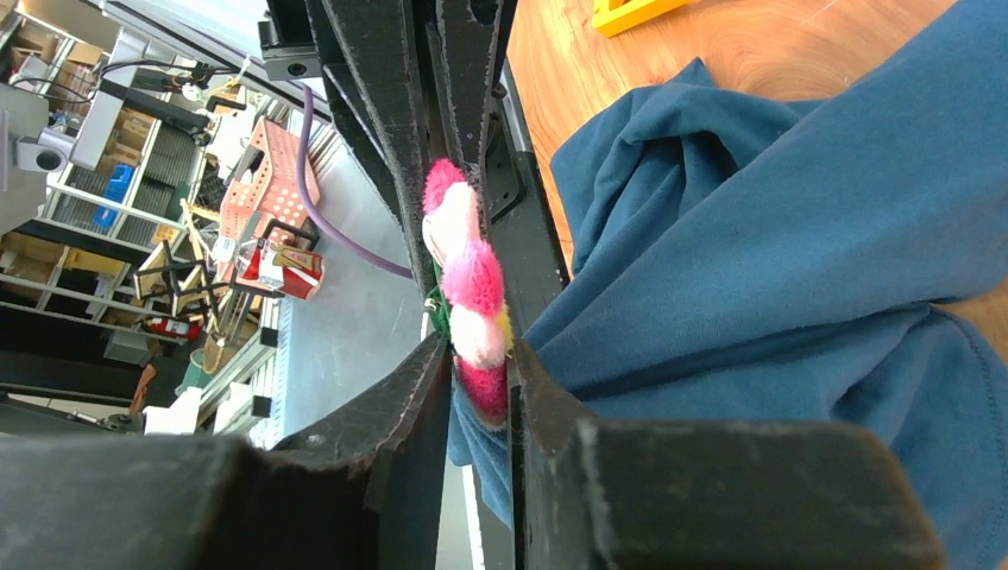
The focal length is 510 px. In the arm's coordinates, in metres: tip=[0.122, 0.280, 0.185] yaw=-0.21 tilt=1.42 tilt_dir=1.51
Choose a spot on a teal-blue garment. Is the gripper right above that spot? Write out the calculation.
Teal-blue garment: at (782, 222)
Going straight down, the gripper lands at: (725, 428)
Gap right in the picture ≈ 0.074 m
Gap up in the picture ≈ 0.034 m
Picture right, in the arm's axes = (cos(yaw), sin(yaw)) = (cos(-0.21), sin(-0.21)) = (0.978, -0.208)
Picture up, in the arm's axes = (-sin(yaw), cos(yaw)) = (0.208, 0.978)
Move = gap right · picture right + gap up · picture up = 0.074 · (0.978, -0.208) + 0.034 · (0.208, 0.978) = (0.079, 0.018) m
New position = tip + move = (0.122, 0.280) + (0.079, 0.018) = (0.201, 0.298) m
Length of the move = √(0.079² + 0.018²) = 0.081 m
Lined up (within 0.02 m)? 0.081 ≥ 0.02, so no
